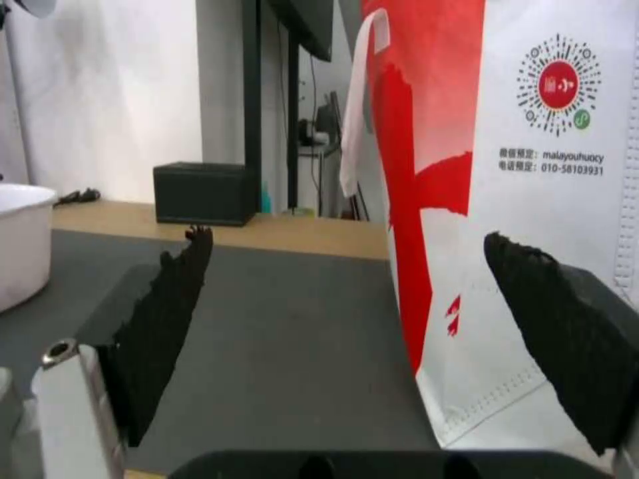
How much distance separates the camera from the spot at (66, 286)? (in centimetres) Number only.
45.8
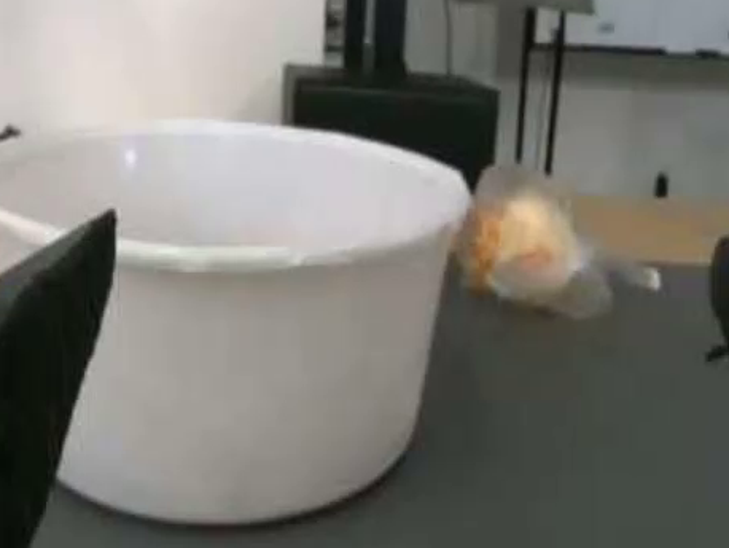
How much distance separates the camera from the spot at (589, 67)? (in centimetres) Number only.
309.7
